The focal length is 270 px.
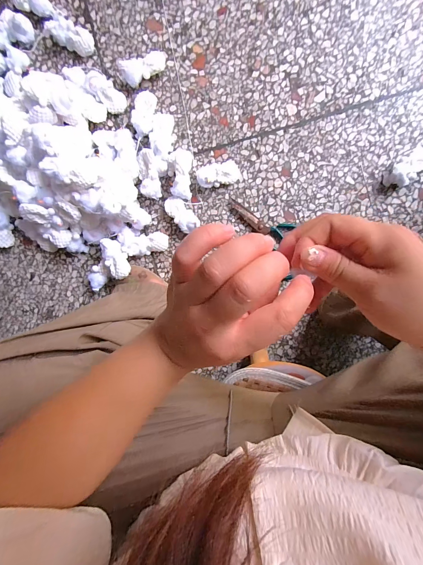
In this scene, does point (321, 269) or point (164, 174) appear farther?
point (164, 174)

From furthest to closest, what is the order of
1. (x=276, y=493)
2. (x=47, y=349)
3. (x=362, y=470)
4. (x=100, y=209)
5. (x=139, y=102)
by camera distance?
(x=139, y=102), (x=100, y=209), (x=47, y=349), (x=362, y=470), (x=276, y=493)

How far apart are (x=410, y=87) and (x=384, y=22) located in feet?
0.429

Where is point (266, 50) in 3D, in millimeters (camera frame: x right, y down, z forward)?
(110, -465, 536)

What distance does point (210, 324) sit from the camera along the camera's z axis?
154 millimetres

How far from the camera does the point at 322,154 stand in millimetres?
549

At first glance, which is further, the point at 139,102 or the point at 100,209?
the point at 139,102

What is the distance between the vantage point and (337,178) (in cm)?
55.2

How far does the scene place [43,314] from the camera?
65.0cm

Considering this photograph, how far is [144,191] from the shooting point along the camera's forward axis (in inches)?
21.79

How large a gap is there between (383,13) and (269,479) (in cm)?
78.2

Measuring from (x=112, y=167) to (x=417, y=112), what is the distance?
61.5cm

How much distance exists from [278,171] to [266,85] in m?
0.170

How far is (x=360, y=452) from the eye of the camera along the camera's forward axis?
0.772 feet

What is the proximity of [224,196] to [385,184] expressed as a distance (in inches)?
12.86

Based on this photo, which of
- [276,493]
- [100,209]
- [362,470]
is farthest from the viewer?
[100,209]

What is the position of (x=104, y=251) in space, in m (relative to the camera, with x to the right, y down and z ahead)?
(-0.221, -0.064, 0.553)

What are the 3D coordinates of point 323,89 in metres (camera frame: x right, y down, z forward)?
(0.223, -0.385, 0.534)

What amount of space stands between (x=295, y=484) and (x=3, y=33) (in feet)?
2.931

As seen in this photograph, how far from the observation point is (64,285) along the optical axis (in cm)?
63.7

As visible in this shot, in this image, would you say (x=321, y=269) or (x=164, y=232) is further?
(x=164, y=232)

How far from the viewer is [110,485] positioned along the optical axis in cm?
23.9

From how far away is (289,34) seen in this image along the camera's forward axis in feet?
1.734
